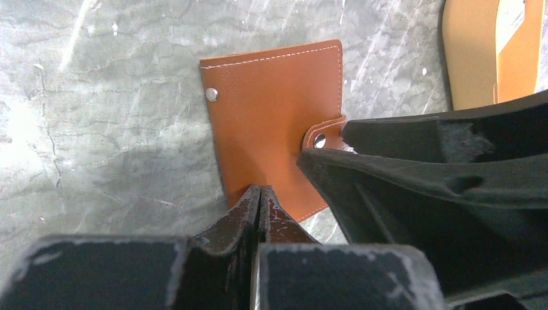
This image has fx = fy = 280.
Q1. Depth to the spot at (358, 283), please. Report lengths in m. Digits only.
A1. 0.031

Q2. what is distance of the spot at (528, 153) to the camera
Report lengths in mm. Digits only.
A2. 104

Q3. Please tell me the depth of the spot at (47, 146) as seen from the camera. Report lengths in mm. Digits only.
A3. 105

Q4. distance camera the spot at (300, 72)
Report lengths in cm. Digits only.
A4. 15.2

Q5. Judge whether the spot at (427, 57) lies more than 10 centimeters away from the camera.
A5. yep

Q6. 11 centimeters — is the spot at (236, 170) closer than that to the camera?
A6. nope

